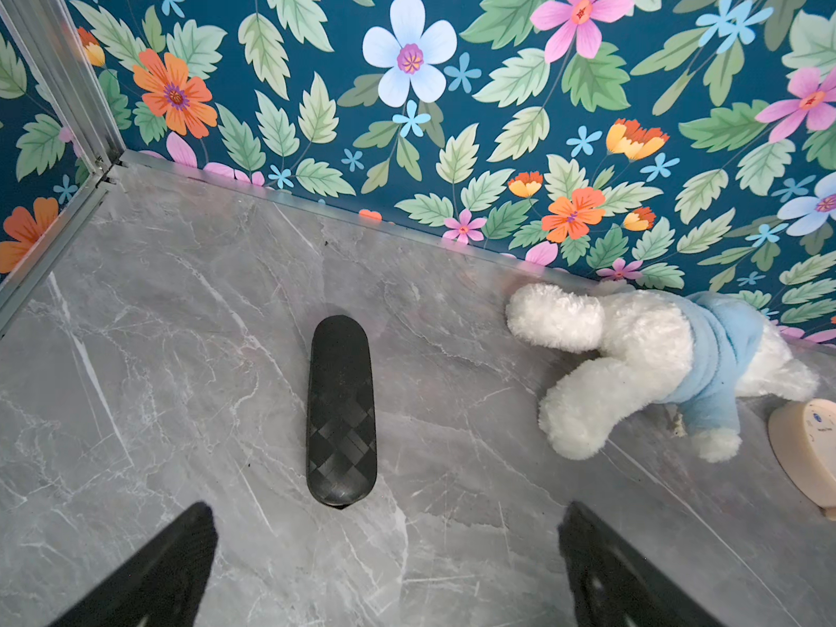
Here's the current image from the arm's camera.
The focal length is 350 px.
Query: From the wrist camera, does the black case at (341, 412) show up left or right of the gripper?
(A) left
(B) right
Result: A
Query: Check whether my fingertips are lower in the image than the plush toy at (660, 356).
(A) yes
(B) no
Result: A
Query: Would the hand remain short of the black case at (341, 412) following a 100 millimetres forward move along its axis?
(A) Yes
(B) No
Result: A
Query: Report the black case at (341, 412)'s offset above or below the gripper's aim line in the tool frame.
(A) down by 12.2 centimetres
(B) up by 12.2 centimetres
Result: A
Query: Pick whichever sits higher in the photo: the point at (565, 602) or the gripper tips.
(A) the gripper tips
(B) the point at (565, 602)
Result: A
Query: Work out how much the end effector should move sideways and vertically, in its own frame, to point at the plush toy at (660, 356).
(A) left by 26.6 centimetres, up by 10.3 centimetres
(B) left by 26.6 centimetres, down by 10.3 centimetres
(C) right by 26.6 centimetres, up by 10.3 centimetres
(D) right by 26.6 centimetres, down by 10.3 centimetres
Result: D
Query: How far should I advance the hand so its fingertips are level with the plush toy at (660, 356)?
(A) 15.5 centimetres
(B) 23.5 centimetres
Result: B
